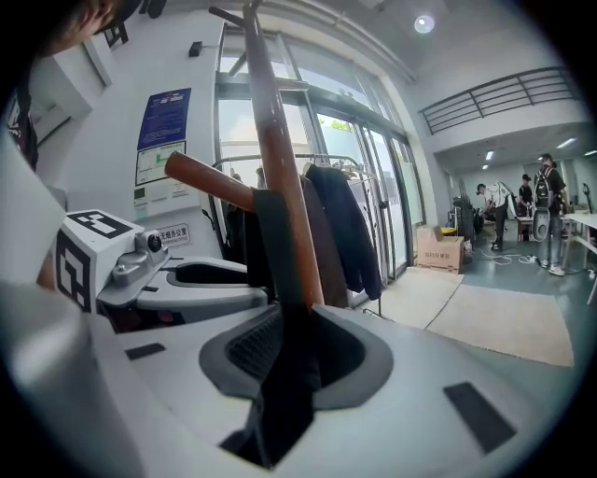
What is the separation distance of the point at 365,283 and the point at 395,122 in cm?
364.0

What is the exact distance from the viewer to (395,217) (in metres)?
1.936

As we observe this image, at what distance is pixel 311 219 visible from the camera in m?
0.576

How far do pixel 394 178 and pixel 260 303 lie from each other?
2640mm

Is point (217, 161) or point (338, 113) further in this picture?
point (338, 113)

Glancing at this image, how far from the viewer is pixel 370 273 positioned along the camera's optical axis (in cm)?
60.7

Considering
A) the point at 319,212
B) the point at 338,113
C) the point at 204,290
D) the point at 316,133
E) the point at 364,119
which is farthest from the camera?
the point at 364,119

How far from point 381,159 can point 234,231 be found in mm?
2292

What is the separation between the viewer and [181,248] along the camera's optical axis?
0.595 metres

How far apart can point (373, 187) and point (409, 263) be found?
1.615 m

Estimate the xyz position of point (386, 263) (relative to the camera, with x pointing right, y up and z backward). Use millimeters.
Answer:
(1235, -375, -1769)

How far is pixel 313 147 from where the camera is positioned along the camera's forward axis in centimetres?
127.4

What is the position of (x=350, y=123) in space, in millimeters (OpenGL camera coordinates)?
(712, 1560, -1567)

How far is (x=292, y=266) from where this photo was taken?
0.100 meters

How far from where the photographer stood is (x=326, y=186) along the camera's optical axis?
655mm

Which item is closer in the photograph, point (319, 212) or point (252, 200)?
point (252, 200)

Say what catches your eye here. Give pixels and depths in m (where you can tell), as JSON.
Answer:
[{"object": "pole", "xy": [279, 167], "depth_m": 0.120}, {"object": "black strap", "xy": [279, 392]}]

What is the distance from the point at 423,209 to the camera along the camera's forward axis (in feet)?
8.062
